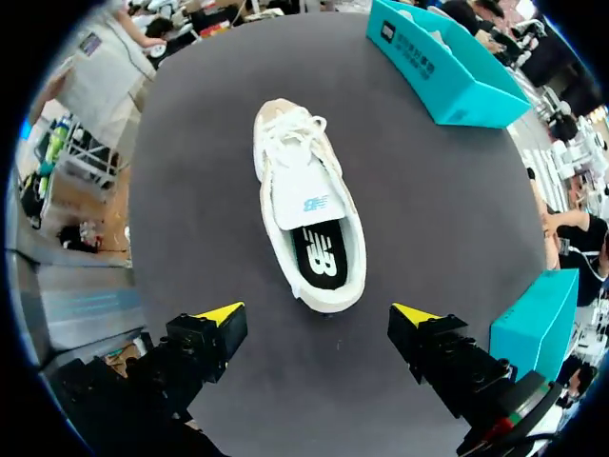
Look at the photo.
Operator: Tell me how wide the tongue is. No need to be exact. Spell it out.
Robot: fifty-seven millimetres
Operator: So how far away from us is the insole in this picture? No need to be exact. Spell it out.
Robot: two hundred thirty-one millimetres
